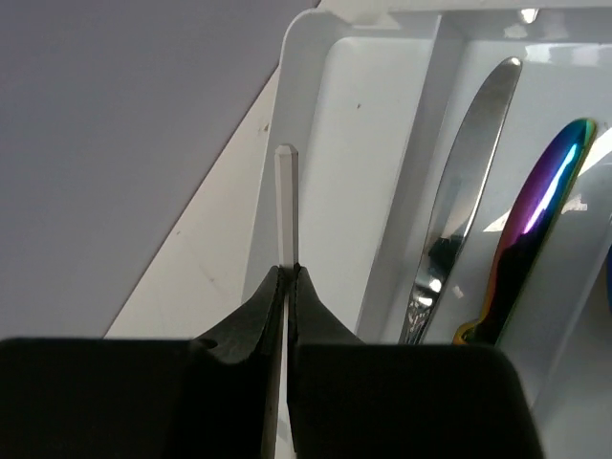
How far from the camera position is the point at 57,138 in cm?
20.8

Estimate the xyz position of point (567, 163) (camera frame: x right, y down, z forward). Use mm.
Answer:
(104, -28, 148)

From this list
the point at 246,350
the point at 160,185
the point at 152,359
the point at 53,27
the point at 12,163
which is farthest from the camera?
the point at 160,185

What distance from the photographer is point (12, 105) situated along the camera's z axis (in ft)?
0.595

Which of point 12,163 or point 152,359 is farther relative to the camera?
point 12,163

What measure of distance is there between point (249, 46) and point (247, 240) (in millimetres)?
130

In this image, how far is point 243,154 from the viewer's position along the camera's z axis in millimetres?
274

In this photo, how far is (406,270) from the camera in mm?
199

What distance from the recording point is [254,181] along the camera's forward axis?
269 millimetres

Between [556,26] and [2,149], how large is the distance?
0.865ft

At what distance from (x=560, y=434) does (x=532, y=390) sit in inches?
0.83

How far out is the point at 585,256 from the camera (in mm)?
148

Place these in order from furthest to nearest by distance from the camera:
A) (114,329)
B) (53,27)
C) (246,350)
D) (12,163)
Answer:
(114,329) → (12,163) → (53,27) → (246,350)

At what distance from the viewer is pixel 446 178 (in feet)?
0.601

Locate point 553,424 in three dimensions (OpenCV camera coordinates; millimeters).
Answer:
(108, 83, 162)

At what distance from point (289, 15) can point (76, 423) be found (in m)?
0.241

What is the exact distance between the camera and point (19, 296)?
304 millimetres

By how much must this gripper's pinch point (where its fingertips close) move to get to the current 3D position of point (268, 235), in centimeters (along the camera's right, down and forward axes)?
(-1.7, -1.6, 8.2)

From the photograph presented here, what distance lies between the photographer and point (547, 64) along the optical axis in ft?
0.505

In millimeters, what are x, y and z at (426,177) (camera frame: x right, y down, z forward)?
(60, -29, 187)

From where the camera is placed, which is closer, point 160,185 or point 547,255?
point 547,255

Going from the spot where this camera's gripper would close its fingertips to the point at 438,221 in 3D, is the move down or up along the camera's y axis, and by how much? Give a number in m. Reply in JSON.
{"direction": "up", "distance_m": 0.024}

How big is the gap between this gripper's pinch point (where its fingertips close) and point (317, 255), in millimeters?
89

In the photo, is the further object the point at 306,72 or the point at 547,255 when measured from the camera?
the point at 306,72

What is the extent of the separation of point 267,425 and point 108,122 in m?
0.208

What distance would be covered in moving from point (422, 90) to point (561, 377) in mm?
137

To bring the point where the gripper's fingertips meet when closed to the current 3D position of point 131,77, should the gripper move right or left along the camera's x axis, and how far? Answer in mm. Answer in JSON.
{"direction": "left", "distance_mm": 89}
